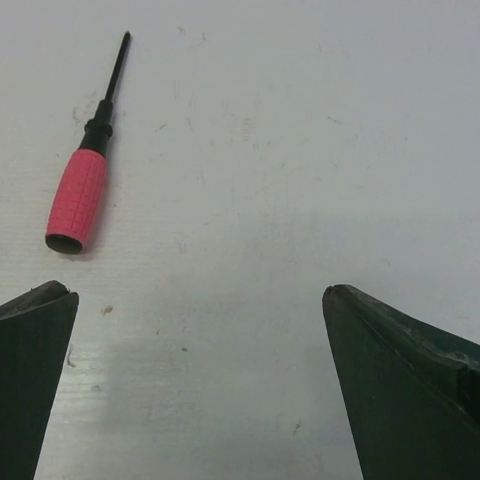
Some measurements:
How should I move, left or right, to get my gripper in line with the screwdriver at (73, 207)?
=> Left!
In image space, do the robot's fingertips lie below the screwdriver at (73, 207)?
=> Yes.
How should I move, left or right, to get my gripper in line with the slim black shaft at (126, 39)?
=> Left!
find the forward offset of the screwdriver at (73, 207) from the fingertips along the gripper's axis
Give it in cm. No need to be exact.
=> 7 cm or so.
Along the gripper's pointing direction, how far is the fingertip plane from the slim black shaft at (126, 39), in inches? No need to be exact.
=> 8 in in the pointing direction.
